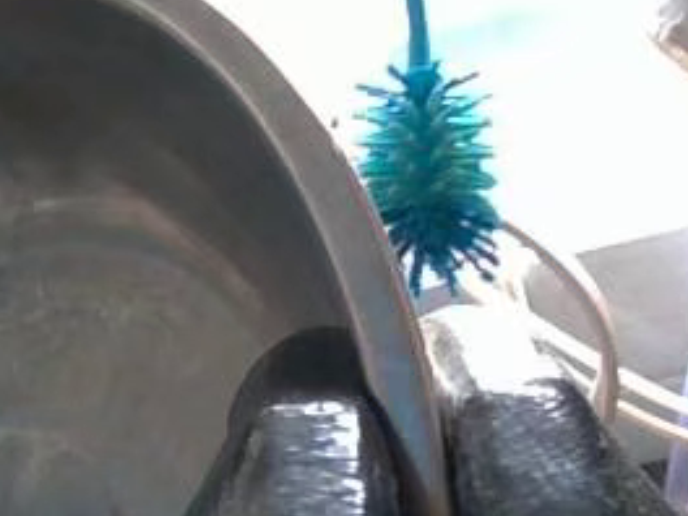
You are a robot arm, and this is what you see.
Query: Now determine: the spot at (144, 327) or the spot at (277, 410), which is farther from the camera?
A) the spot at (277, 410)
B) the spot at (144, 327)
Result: B
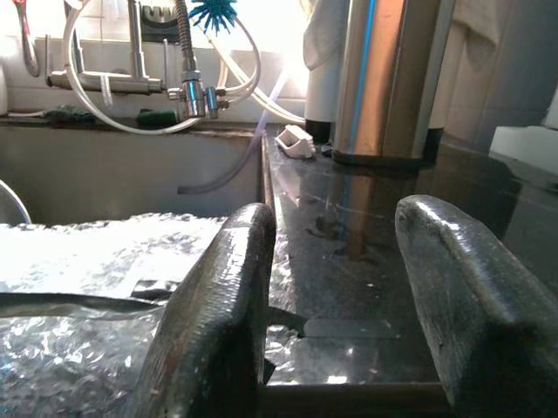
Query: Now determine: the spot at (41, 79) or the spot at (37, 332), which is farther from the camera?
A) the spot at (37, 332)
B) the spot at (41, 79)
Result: B
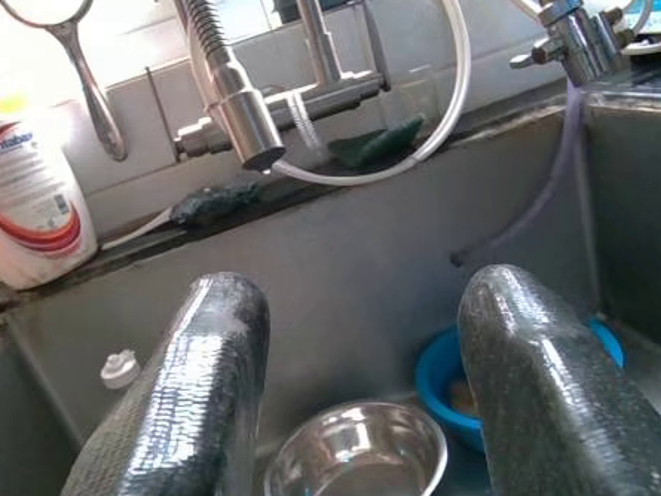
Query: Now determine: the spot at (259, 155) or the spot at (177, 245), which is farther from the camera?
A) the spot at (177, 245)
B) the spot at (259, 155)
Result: A
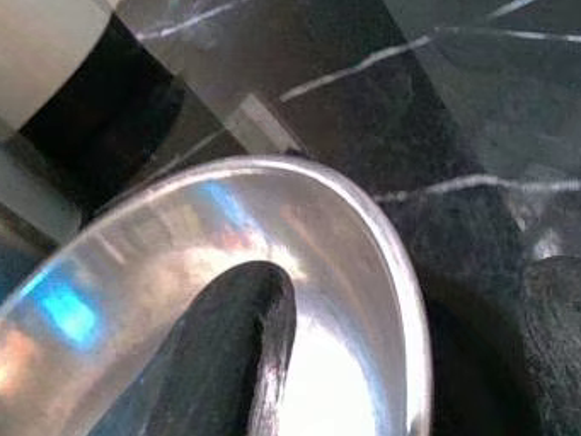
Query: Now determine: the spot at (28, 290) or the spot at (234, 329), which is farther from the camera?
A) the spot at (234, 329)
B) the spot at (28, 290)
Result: B
